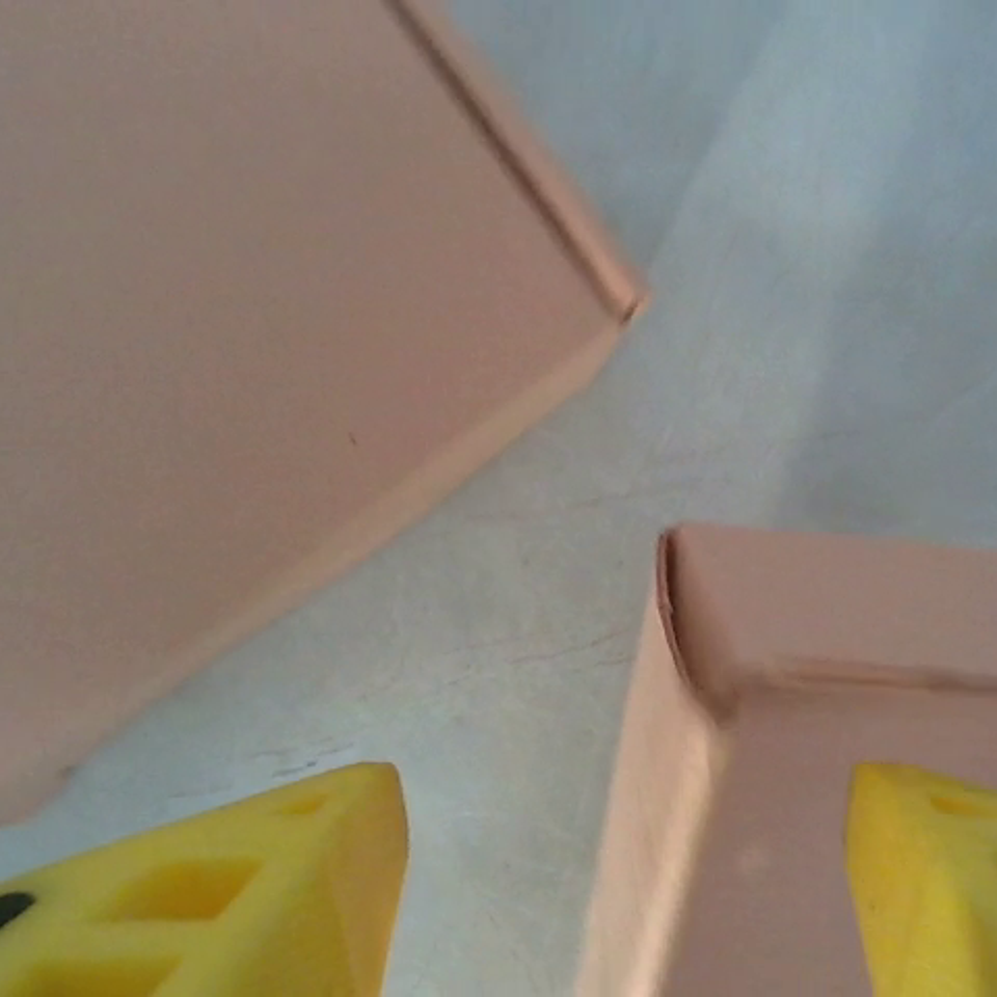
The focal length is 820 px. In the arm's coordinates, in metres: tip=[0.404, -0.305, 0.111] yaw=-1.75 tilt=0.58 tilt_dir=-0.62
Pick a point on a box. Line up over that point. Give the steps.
Box: pixel (287, 275)
Spot straight below the gripper: (515, 689)
Gap right in the picture ≈ -0.043 m
Gap up in the picture ≈ 0.075 m
Picture right, in the arm's axes = (cos(yaw), sin(yaw)) = (cos(-1.75), sin(-1.75)) = (-0.178, -0.984)
Picture up, in the arm's axes = (-sin(yaw), cos(yaw)) = (0.984, -0.178)
Move = gap right × picture right + gap up × picture up = -0.043 × (-0.178, -0.984) + 0.075 × (0.984, -0.178) = (0.081, 0.029) m
Goal = tip + move = (0.404, -0.305) + (0.081, 0.029) = (0.485, -0.276) m
Distance to move = √(0.081² + 0.029²) = 0.086 m
Lined up to begin with (within 0.02 m)? 0.086 ≥ 0.02, so no
